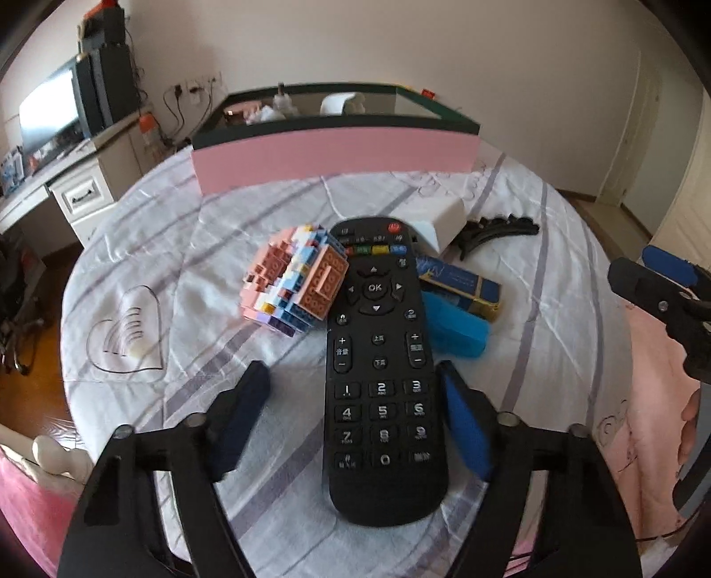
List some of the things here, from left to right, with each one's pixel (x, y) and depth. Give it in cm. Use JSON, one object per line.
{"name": "colorful building block toy", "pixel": [292, 283], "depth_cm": 10.4}
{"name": "pink box", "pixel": [298, 154], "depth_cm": 21.2}
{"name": "black remote control", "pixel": [385, 455], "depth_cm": 8.0}
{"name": "bright blue plastic object", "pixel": [452, 330], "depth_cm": 11.8}
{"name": "blue and yellow box", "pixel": [473, 293], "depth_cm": 13.4}
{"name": "black hair clip", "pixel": [474, 234], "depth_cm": 17.8}

